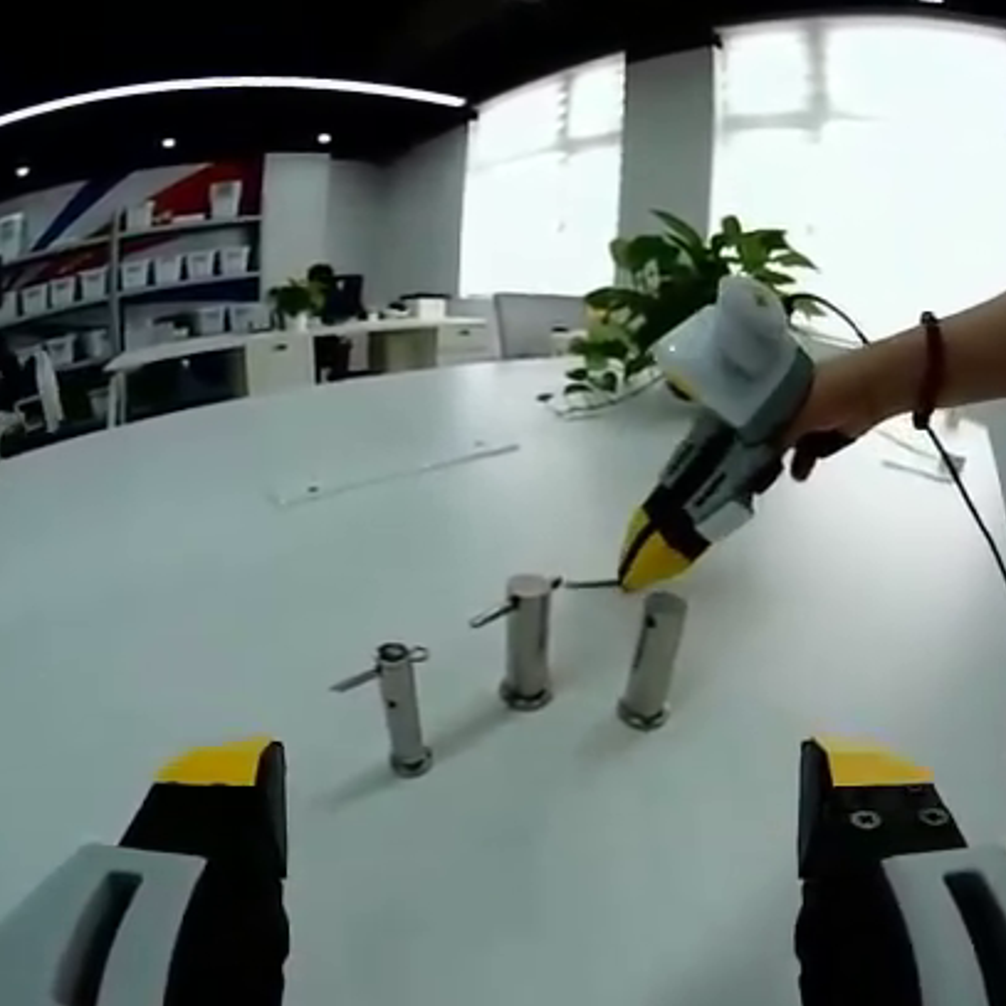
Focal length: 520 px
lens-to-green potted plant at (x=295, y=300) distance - 297.8cm
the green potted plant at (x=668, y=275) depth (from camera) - 82.0cm
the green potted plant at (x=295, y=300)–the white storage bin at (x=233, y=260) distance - 206.7cm
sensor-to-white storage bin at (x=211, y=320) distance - 405.8cm
